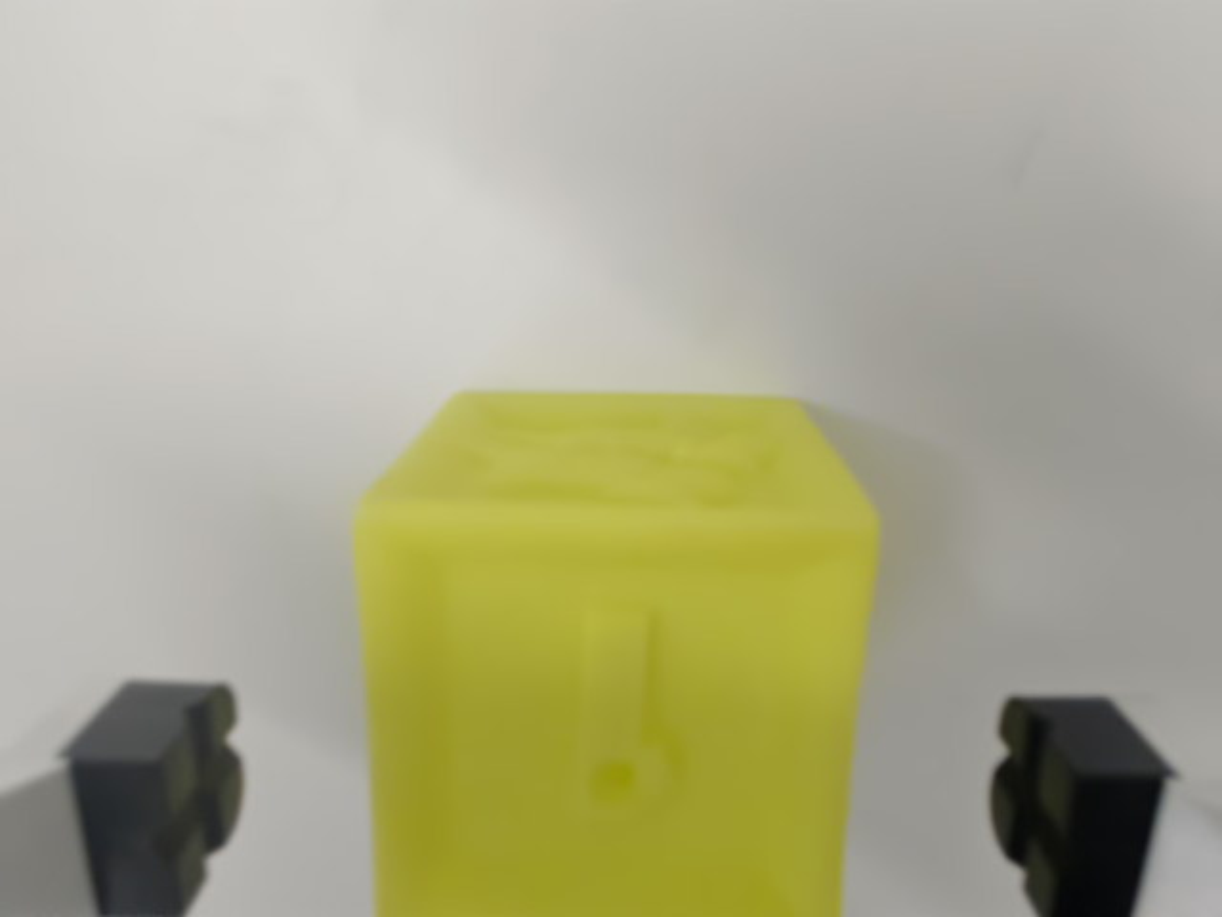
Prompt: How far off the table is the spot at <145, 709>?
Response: 0.061 m.

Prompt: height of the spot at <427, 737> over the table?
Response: 0.050 m.

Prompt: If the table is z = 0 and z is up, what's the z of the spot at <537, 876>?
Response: 0.051 m.

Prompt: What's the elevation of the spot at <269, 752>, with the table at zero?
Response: 0.000 m.

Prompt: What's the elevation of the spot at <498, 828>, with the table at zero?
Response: 0.050 m.

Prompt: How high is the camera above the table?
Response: 0.146 m.

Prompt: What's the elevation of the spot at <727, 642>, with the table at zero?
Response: 0.050 m.

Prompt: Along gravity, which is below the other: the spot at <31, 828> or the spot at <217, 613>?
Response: The spot at <217, 613>.

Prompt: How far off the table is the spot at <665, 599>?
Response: 0.049 m.

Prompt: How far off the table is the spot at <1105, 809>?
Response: 0.068 m.

